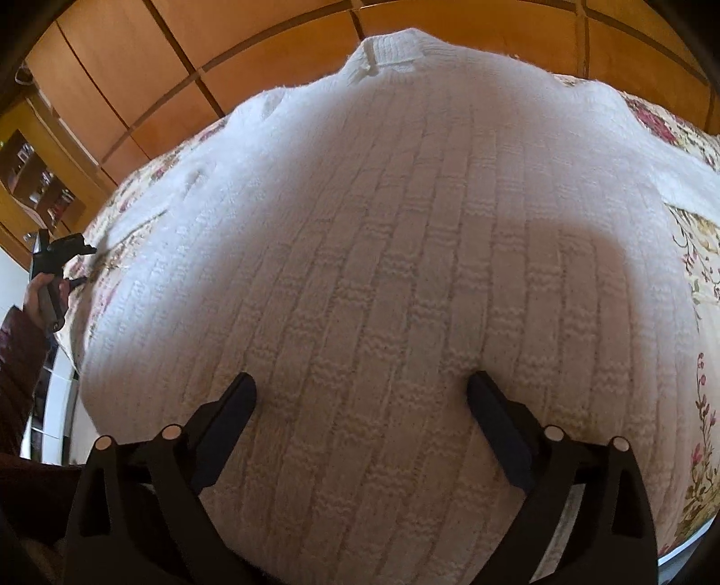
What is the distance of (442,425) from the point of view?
3.67 inches

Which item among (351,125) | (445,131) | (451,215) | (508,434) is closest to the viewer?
(508,434)

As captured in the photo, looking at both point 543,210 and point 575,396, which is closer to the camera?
point 575,396

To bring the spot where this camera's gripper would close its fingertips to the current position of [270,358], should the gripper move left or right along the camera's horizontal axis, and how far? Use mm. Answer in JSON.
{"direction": "left", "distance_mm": 45}

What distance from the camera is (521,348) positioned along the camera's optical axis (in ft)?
0.309

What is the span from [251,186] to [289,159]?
4.0cm

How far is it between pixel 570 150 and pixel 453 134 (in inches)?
3.52

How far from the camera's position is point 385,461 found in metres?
0.093

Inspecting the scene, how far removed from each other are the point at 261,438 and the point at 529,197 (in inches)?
7.26

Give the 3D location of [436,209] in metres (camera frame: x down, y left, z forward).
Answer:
(-0.049, -0.041, 0.138)

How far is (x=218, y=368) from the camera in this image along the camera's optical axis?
13.5cm

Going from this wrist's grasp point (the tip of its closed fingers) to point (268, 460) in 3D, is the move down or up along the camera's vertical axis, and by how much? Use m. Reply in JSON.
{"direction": "down", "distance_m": 0.036}

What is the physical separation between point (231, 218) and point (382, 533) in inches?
8.79

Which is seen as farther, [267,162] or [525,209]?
[267,162]

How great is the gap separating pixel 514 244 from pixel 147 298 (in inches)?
10.67

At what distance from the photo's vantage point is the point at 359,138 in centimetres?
19.5

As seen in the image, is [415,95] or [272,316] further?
[415,95]

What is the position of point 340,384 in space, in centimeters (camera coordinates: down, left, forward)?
(3.5, 0.8, 11.3)

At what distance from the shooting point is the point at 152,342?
6.44 inches

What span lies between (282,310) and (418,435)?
8.9cm

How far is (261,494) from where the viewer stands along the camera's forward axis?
98mm

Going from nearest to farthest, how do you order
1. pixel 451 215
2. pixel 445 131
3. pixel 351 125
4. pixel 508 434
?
pixel 508 434
pixel 451 215
pixel 445 131
pixel 351 125

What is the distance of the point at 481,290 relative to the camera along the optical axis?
11.1 centimetres

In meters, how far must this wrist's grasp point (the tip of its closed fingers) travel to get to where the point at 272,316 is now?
0.055

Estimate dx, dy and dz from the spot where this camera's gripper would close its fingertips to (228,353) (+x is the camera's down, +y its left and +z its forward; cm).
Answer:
(-0.7, 7.2, 0.8)

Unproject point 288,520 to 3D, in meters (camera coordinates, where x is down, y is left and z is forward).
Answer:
(0.097, 0.031, 0.090)

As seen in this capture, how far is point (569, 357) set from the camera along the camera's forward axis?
3.33 inches
